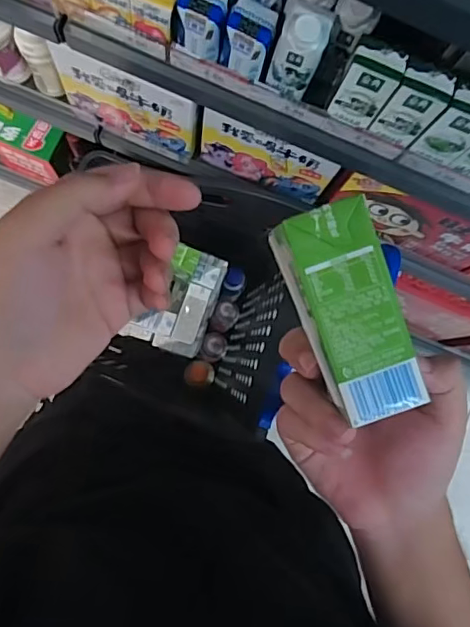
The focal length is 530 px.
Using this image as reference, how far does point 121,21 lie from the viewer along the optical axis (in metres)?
0.62

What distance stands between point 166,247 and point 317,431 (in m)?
0.12

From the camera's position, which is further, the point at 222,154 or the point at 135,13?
the point at 222,154

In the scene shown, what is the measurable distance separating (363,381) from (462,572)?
0.16 metres

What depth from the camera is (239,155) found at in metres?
0.88

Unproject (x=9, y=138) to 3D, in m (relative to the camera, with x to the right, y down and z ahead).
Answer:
(-0.459, -0.355, 1.090)

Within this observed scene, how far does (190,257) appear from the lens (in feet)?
2.92

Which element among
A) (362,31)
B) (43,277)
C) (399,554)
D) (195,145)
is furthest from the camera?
(195,145)

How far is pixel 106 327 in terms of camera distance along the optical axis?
291 mm

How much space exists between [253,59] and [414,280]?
581mm

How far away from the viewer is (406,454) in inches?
11.58

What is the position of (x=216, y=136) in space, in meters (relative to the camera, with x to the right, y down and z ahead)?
(-0.030, -0.280, 0.845)

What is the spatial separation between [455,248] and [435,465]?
649 millimetres

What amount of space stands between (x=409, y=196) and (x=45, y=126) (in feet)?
2.42

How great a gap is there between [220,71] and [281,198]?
13.81 inches

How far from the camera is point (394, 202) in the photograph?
2.618ft

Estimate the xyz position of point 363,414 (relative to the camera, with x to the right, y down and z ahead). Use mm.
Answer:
(62, 49, 259)

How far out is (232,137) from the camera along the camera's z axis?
0.83 metres

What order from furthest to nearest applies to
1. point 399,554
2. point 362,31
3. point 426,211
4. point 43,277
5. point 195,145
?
1. point 195,145
2. point 426,211
3. point 362,31
4. point 399,554
5. point 43,277

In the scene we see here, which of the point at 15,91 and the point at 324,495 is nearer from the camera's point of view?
the point at 324,495

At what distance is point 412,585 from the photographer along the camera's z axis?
1.019 ft

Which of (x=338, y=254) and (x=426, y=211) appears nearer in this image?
(x=338, y=254)

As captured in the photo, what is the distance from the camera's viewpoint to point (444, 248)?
876 mm
